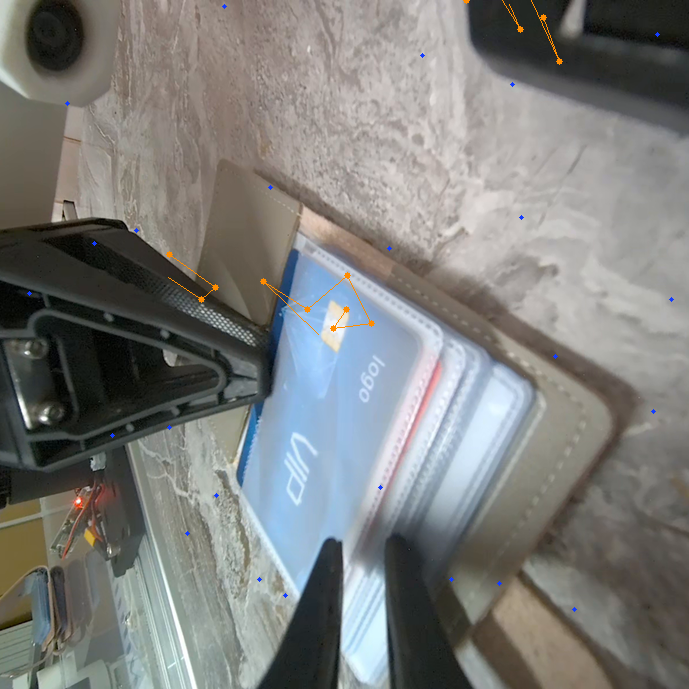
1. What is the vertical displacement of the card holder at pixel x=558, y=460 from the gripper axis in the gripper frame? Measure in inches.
up by 1.4 in
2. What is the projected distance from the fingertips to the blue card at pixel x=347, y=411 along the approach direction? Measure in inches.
about 0.8 in
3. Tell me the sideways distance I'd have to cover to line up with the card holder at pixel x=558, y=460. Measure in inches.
right by 1.5 in
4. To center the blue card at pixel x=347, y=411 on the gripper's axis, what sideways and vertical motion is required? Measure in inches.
left by 0.1 in, up by 1.1 in
